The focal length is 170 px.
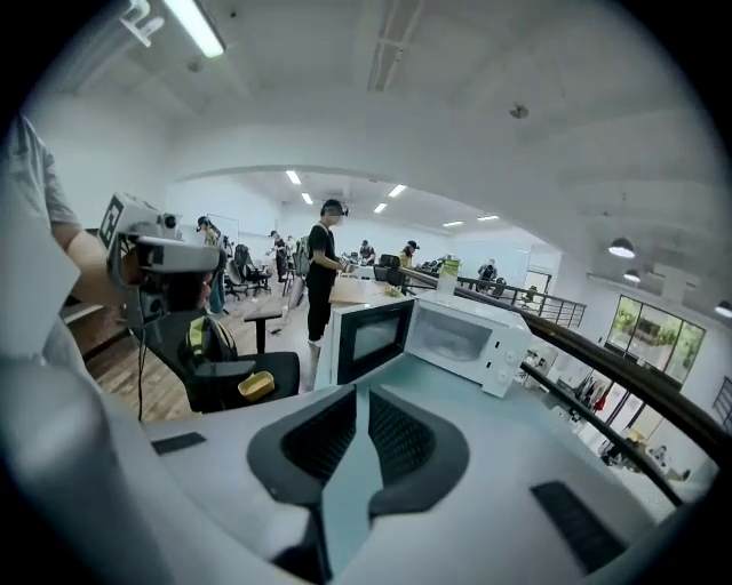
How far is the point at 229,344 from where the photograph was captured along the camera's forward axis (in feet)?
2.248

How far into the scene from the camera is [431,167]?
1.870 metres

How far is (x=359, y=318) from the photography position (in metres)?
0.446

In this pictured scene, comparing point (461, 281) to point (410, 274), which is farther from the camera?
point (461, 281)

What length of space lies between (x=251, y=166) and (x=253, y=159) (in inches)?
3.49

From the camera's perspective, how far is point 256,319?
935mm

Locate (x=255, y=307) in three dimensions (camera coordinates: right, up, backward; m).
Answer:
(-1.972, -0.178, -2.783)

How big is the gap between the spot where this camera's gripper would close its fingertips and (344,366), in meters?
0.377

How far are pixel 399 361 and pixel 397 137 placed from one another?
97.31 inches

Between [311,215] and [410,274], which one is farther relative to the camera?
[311,215]

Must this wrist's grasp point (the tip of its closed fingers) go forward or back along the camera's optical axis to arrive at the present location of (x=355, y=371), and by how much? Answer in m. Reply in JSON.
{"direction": "forward", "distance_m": 0.396}

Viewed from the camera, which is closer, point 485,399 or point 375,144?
point 485,399

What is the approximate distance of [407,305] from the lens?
61.2 centimetres

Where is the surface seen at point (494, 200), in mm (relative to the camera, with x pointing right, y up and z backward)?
(2056, 1564, -2176)

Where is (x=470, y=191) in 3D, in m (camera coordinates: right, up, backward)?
(1.533, 1.567, -2.075)

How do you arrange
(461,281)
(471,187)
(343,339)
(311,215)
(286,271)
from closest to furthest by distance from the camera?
1. (343,339)
2. (471,187)
3. (461,281)
4. (286,271)
5. (311,215)

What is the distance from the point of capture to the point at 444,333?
636 millimetres

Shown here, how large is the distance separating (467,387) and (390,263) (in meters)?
2.173

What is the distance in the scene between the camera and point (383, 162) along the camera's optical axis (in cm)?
178.9

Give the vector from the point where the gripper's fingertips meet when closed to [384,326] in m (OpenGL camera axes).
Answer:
(0.069, -0.041, -0.458)

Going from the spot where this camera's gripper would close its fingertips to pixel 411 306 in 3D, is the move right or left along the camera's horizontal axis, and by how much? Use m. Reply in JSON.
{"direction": "right", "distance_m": 0.176}

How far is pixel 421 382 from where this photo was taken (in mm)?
549

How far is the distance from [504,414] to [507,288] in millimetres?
3345

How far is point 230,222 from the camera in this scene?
2970mm

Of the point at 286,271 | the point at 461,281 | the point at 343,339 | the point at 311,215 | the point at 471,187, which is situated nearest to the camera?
the point at 343,339

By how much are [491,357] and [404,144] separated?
244.3cm

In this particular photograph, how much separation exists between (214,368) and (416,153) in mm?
2729
